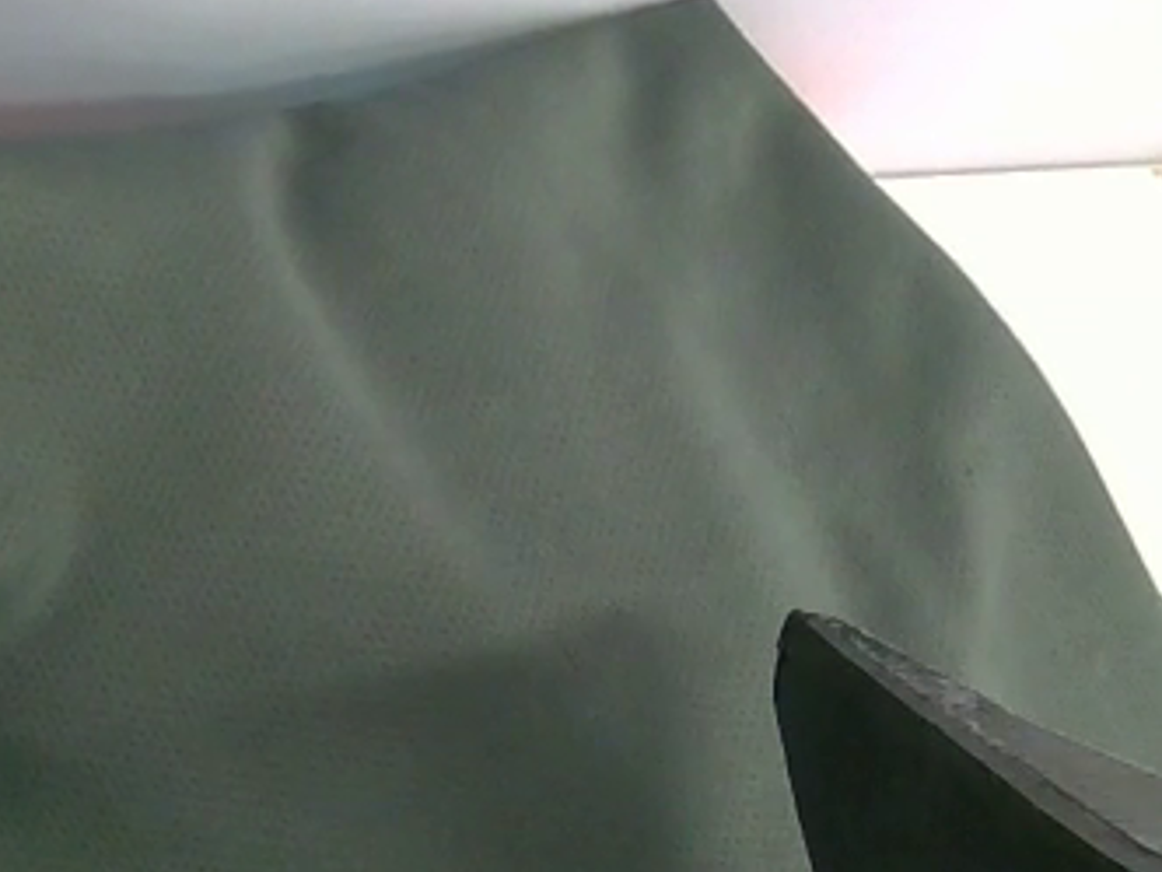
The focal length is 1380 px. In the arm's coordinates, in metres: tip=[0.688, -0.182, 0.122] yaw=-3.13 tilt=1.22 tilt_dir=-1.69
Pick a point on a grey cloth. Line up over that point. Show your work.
Grey cloth: pixel (365, 474)
Where the gripper would land: (351, 653)
Gap right in the image ≈ 0.001 m
Gap up in the image ≈ 0.022 m
Image right, in the arm's axes = (cos(yaw), sin(yaw)) = (cos(-3.13), sin(-3.13)) = (-1.000, -0.012)
Image up, in the arm's axes = (-sin(yaw), cos(yaw)) = (0.012, -1.000)
Move = gap right × image right + gap up × image up = 0.001 × (-1.000, -0.012) + 0.022 × (0.012, -1.000) = (-0.001, -0.022) m
Goal = tip + move = (0.688, -0.182) + (-0.001, -0.022) = (0.687, -0.204) m
Length of the move = √((-0.001)² + (-0.022)²) = 0.022 m
Lined up before moving (within 0.02 m)? 0.022 ≥ 0.02, so no
